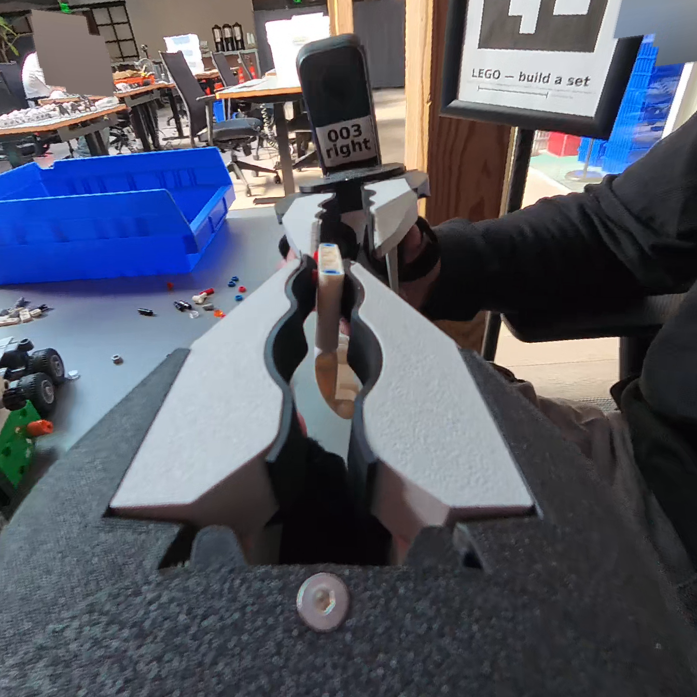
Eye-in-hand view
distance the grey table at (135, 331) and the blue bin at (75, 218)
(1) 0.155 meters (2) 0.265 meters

1

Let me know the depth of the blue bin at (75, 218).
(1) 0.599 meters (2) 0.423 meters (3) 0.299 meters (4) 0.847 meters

2

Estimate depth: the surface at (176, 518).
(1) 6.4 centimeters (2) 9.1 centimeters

1

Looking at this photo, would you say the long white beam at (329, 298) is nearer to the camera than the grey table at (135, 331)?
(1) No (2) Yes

2

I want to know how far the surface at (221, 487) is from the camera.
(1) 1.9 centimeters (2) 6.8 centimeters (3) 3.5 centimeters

2

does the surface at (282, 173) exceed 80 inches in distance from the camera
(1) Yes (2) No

1

